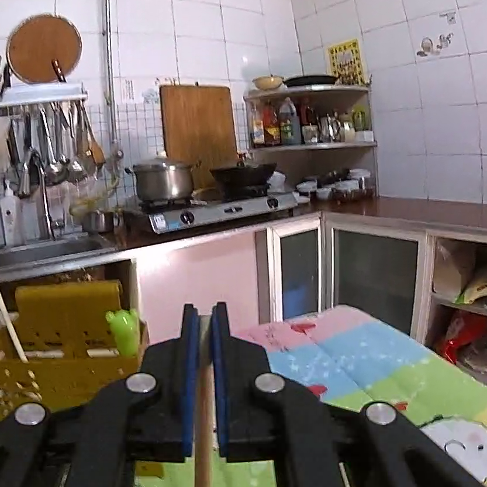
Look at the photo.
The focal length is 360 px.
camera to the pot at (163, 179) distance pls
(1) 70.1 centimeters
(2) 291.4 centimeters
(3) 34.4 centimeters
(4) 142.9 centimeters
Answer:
4
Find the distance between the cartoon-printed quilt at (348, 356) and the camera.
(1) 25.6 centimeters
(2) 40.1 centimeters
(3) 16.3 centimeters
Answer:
2
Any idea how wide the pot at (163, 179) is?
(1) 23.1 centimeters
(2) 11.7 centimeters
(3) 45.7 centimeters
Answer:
1
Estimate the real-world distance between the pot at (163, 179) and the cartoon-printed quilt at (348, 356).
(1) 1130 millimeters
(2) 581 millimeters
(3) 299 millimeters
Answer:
1
